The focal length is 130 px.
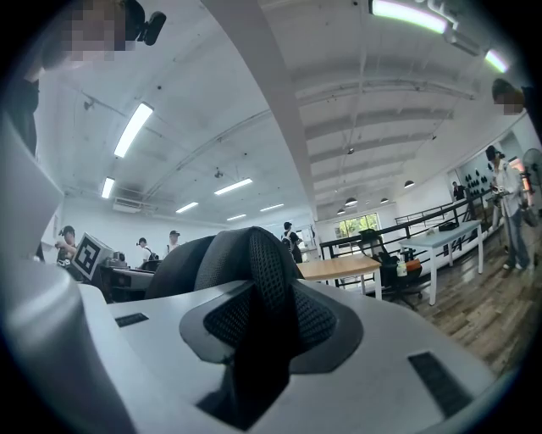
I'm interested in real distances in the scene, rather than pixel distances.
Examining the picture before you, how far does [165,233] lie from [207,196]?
2.382 m

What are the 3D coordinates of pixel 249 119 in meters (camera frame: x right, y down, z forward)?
(-0.427, -1.809, 2.032)

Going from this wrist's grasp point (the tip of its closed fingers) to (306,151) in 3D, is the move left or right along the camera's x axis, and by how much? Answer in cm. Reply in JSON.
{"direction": "right", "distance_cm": 42.9}

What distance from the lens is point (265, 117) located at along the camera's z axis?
2.064m

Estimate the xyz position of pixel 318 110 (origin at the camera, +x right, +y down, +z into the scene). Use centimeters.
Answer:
(101.3, -230.8, 224.1)

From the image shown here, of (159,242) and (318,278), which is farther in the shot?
(159,242)

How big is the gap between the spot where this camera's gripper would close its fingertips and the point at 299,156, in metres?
1.669

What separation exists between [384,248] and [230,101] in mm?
3440

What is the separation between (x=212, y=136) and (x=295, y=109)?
2.198 m

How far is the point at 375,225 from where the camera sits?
6.325 meters

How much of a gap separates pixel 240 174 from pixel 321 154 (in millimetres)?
2907

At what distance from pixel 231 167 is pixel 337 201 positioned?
6.062 meters

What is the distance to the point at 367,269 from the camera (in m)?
1.041

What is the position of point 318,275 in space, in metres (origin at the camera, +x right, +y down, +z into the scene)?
(0.472, 0.616, 1.220)

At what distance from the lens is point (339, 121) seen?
2.557 m

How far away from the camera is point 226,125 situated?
84.25 inches

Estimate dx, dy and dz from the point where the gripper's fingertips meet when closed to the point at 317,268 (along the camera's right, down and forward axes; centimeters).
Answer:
(58.5, 61.6, 143.6)

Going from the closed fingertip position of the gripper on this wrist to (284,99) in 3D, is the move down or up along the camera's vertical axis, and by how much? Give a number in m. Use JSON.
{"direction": "up", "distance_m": 0.935}

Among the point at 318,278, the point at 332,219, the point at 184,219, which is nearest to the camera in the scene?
the point at 318,278

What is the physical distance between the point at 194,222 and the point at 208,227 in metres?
0.983

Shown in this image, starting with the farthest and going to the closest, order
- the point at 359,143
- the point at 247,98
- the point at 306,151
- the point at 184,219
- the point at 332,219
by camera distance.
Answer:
the point at 332,219, the point at 184,219, the point at 359,143, the point at 247,98, the point at 306,151

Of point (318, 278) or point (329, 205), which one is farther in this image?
point (329, 205)

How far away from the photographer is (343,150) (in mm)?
3831

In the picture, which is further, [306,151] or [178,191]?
[178,191]

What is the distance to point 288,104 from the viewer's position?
816 mm

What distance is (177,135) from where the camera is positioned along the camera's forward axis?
1.983m

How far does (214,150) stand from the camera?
2.945 metres
